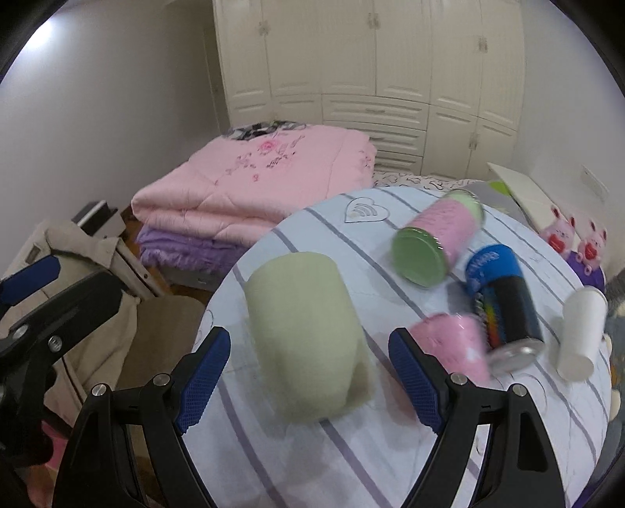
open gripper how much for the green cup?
7.2 cm
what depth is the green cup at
13.6 cm
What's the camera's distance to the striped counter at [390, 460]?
12.1 cm
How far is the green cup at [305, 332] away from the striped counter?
11.5 cm
